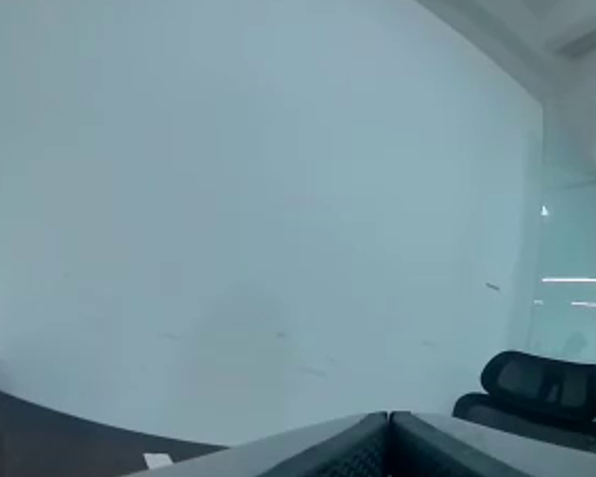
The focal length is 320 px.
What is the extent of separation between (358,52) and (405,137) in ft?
1.303

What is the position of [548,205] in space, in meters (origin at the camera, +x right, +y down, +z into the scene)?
(1.287, -0.198, 1.348)

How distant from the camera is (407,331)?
105.4 cm

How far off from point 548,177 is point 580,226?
0.464m

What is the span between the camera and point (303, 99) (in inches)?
42.55

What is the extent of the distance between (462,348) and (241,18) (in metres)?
1.505

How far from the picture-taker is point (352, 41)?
1186 millimetres

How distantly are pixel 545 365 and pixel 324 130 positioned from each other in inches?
42.02

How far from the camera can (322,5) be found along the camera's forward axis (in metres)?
1.179

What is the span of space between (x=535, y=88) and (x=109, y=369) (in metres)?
3.179

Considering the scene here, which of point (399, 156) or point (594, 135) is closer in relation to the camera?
point (399, 156)

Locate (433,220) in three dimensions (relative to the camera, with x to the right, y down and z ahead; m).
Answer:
(0.515, -0.076, 1.162)

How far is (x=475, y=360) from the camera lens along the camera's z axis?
113.2 cm

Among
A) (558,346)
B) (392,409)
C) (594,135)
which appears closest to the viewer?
(392,409)

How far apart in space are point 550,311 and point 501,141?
94.3cm

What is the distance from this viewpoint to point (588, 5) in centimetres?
158.2

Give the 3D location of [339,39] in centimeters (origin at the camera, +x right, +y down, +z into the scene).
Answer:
(12.8, -78.8, 117.1)

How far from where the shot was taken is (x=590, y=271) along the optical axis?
1406mm

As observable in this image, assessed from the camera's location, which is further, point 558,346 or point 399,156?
point 558,346

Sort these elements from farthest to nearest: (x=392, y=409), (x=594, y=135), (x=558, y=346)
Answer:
(x=594, y=135), (x=558, y=346), (x=392, y=409)

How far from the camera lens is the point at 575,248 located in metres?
1.392

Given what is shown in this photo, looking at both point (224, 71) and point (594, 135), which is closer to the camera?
point (224, 71)

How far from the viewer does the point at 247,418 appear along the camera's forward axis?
864 millimetres
